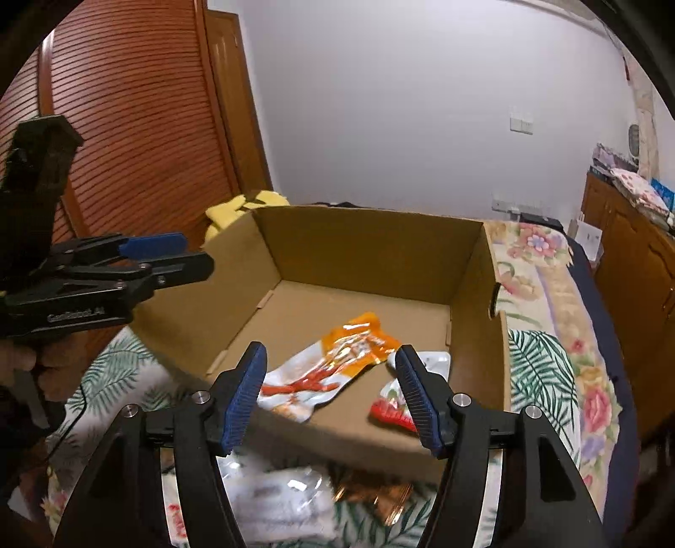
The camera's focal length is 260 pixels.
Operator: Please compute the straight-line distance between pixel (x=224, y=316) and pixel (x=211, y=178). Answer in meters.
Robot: It comes to 0.863 m.
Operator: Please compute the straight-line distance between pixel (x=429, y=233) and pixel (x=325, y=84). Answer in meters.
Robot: It comes to 1.778 m.
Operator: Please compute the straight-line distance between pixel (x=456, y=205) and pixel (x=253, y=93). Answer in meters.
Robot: It comes to 1.832 m.
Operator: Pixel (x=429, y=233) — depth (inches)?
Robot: Maybe 10.8 in.
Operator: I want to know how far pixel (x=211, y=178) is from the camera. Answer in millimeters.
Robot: The depth is 941 mm.
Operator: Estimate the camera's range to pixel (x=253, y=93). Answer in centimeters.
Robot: About 164.8 cm from the camera.
